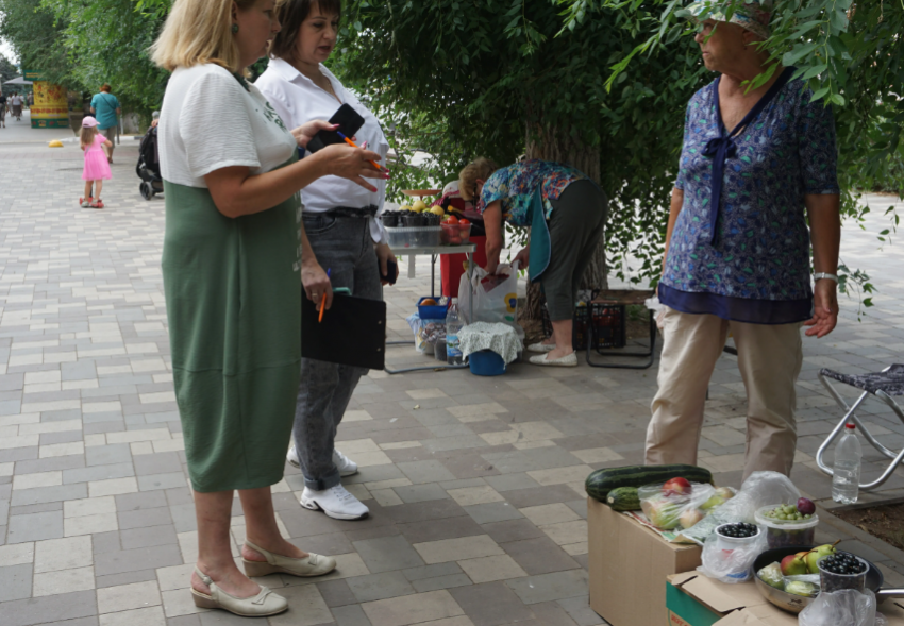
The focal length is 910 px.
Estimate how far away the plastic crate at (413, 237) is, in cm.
588.7
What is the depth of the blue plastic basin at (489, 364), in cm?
578.9
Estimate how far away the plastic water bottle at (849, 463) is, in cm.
397.9
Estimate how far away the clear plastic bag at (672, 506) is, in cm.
266.5
